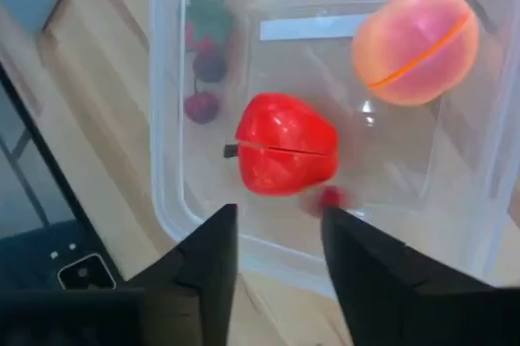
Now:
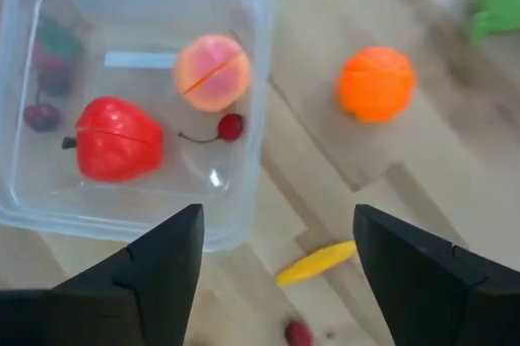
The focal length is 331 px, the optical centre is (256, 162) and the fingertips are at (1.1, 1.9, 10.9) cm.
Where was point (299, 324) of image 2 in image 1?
out of view
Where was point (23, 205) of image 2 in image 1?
[193, 215]
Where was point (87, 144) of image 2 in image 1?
[249, 155]
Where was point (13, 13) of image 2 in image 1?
[160, 1]
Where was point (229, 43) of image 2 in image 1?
[446, 1]
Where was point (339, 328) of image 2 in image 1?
out of view
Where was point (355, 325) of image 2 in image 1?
out of view
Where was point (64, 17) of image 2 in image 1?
out of view
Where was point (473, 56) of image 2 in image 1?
out of view
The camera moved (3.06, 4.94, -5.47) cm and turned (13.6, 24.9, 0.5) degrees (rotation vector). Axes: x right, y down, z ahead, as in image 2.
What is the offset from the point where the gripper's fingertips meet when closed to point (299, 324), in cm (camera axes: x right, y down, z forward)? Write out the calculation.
In image 1: out of view, so can't triangulate
Depth by eye ≈ 24.5 cm
Right of the camera = (x - centre x) * depth / focal length = (299 - 256) * 24.5 / 331 = 3.2 cm
Down from the camera = (y - centre y) * depth / focal length = (324 - 162) * 24.5 / 331 = 12.0 cm
Offset = (right, down, depth) - fingertips = (3.2, 12.0, 24.5) - (1.1, 1.9, 10.9) = (2.1, 10.1, 13.6) cm
Between the fingers? no
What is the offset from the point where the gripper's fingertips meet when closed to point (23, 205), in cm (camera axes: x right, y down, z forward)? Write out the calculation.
In image 1: (193, 215)
Lens distortion: small
With the camera's turn undone = (193, 215) rotated by (-13.6, -24.9, -0.5) degrees = (5, 325)
Parallax in y = 325 - 205 = 120 px
Pixels from centre = 325 - 162 = 163 px
Depth = (focal length * move down - pixels from centre * move ahead) / parallax = (331 * 4.94 - 163 * (-5.47)) / 120 = (1635.14 - (-891.61)) / 120 = 2526.75 / 120 = 21.1 cm
Right of the camera ≈ -15.0 cm
Down from the camera ≈ 2.8 cm
Offset = (right, down, depth) - fingertips = (-15.0, 2.8, 21.1) - (1.1, 1.9, 10.9) = (-16.1, 0.9, 10.2) cm
Between the fingers? no
